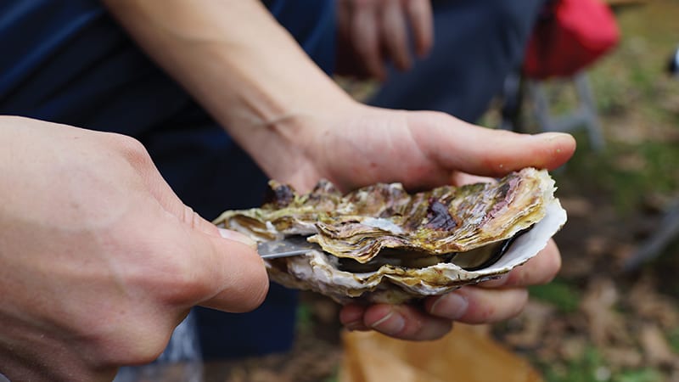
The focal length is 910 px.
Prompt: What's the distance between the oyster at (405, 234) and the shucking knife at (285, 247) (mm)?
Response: 47 mm.

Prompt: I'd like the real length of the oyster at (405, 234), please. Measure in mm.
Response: 132 mm.

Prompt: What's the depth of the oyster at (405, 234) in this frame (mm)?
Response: 346 mm.

